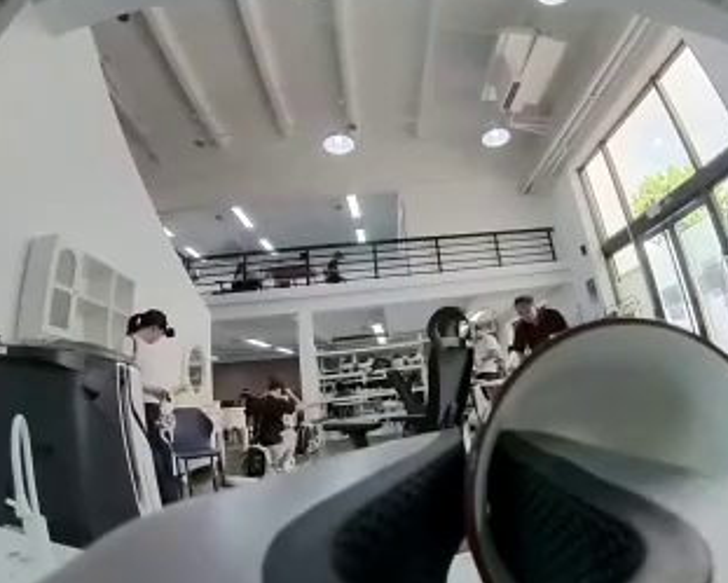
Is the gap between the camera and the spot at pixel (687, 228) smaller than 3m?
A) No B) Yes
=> A
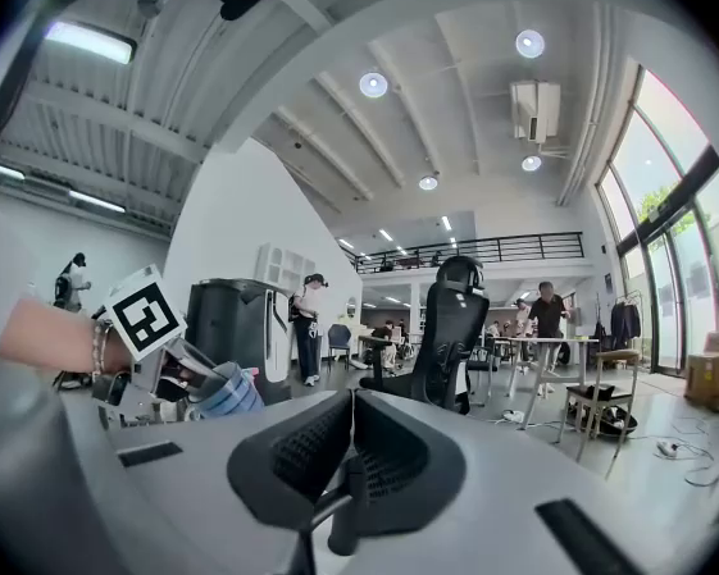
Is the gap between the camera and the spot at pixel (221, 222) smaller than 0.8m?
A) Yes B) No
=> B
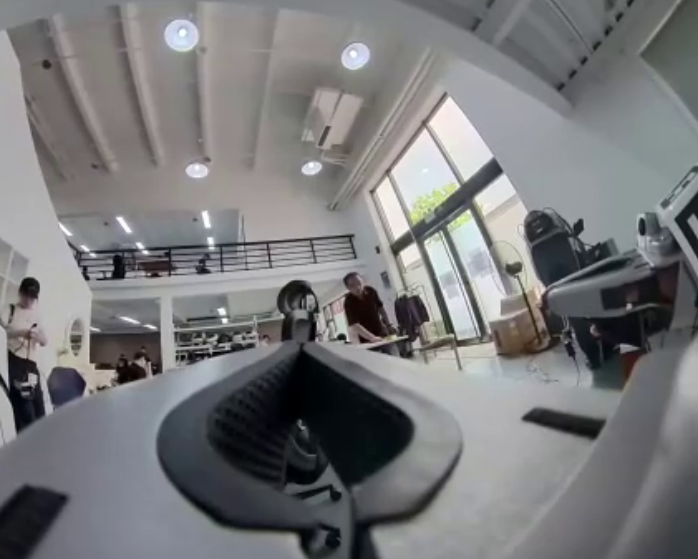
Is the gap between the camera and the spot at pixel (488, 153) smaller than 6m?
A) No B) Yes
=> B
